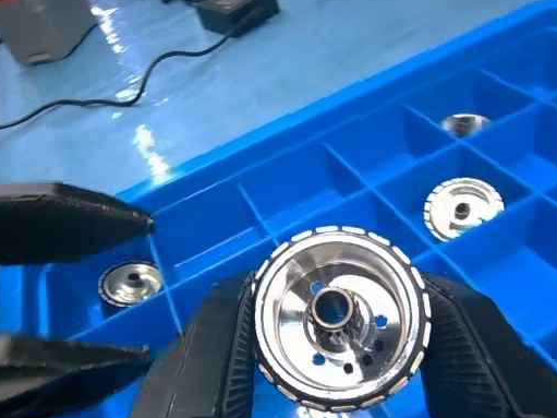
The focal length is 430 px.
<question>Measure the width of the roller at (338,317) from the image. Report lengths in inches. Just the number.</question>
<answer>1.4</answer>
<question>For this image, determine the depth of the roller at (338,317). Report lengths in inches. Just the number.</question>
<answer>3.6</answer>
